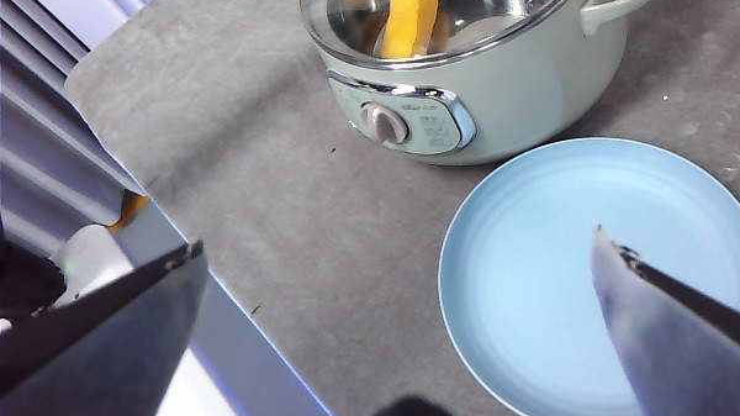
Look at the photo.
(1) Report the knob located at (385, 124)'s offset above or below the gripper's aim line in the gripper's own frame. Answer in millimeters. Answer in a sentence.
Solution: The up/down offset of the knob located at (385, 124) from the tool axis, in the end effector's frame, is 57 mm down.
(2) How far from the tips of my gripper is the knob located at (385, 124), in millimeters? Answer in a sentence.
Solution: The gap between the jaw tips and the knob located at (385, 124) is about 272 mm.
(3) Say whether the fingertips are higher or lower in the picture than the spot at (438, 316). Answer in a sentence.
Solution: In the picture, the fingertips appear higher than the spot at (438, 316).
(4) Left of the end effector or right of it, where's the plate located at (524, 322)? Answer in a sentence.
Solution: To bring the tool in line with the plate located at (524, 322), nudge it right.
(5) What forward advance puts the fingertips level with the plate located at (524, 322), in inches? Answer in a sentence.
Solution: The approach depth from the fingertips to the plate located at (524, 322) is about 7.3 in.
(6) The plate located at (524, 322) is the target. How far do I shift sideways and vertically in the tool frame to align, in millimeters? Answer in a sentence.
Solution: The sideways and vertical offset from the gripper's axis to the plate located at (524, 322) is 80 mm right and 169 mm down.
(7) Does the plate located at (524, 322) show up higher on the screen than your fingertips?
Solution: No.
